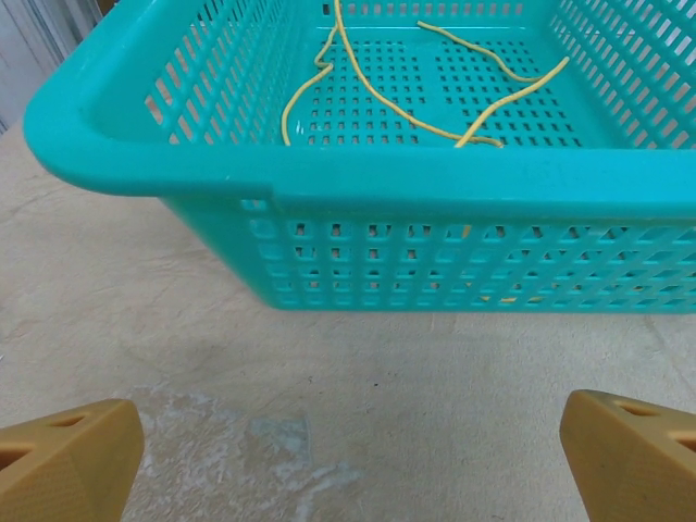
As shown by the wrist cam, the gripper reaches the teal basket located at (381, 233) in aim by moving up.
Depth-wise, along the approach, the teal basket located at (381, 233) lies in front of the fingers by 1.7 inches.
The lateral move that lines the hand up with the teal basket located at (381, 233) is 0.4 inches right.
